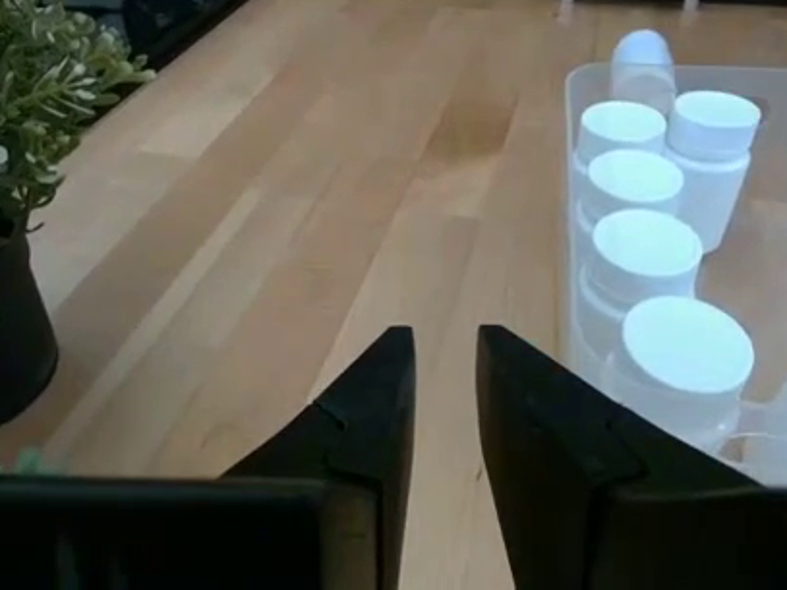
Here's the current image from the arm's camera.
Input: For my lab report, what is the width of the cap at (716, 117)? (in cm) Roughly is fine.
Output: I'd say 4cm.
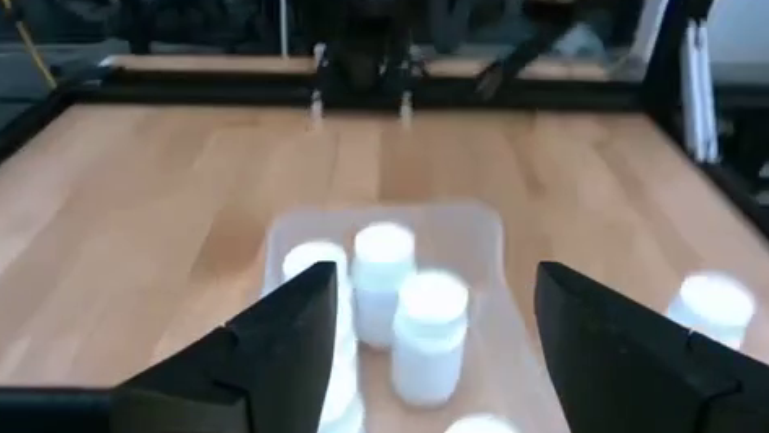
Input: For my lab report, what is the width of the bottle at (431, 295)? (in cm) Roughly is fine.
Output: I'd say 4cm.
